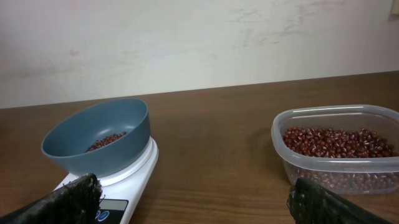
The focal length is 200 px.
| fingertip approach offset of the tub near (336, 168) | 9.8 cm |
| left/right shift for the tub near (336, 168) | right: 14.7 cm |
